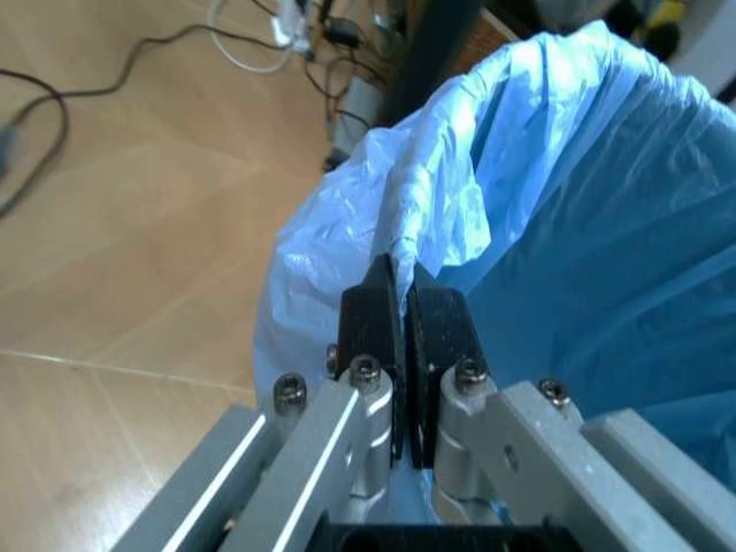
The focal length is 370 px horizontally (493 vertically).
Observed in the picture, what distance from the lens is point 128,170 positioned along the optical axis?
704 millimetres

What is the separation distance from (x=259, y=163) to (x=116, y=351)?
40.9 cm

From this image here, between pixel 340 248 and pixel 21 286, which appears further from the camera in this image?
pixel 21 286

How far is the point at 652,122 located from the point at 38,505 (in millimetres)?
673

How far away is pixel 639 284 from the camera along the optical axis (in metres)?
0.191

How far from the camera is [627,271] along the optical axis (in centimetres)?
19.2

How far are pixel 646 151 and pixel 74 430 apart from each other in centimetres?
66.3

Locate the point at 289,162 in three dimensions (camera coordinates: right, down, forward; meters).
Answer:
(-0.180, -0.198, 0.868)

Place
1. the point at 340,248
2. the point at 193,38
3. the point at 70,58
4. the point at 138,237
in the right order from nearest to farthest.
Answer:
the point at 340,248 → the point at 138,237 → the point at 70,58 → the point at 193,38

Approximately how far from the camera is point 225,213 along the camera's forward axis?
2.451ft

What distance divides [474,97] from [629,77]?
6.7cm

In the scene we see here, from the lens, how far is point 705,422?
7.27 inches

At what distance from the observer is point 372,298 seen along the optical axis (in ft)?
0.347

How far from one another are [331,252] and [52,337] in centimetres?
61.0

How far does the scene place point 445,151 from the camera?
5.46 inches

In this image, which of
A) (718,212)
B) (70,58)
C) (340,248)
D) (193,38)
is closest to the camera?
(340,248)

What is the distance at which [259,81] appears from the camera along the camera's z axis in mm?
948

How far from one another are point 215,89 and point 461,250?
88.0 centimetres

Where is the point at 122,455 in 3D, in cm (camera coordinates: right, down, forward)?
(-34.3, 19.0, 51.7)

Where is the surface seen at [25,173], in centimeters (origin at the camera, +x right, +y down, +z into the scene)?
(-58.3, -13.2, 63.1)

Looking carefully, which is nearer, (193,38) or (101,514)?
(101,514)

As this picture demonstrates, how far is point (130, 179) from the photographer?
69.9 centimetres

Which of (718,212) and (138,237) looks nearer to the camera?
(718,212)
